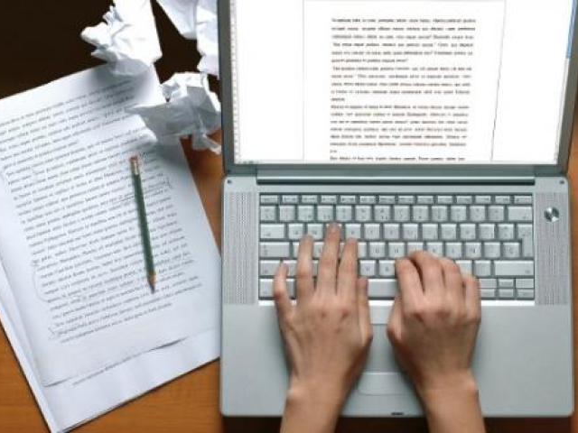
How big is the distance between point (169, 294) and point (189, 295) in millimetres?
19

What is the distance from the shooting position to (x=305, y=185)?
78cm

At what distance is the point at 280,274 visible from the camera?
765mm

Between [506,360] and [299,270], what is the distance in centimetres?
21

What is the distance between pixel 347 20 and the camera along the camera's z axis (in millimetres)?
725

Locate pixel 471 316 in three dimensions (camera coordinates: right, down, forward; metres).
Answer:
(0.16, 0.09, 0.75)

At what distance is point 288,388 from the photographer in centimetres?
77

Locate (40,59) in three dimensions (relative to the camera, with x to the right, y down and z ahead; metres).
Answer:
(-0.24, -0.15, 0.82)

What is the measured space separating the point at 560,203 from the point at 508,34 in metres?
0.17

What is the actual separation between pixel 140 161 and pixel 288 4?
213mm

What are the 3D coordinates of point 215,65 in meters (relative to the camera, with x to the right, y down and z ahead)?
(-0.07, -0.14, 0.80)

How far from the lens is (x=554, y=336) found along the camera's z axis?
0.76m

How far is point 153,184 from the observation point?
0.81 metres

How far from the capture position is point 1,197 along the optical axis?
0.80 metres

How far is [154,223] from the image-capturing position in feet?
2.66

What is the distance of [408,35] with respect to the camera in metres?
0.73

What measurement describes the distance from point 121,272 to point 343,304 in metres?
0.22

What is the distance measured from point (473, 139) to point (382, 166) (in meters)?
0.09
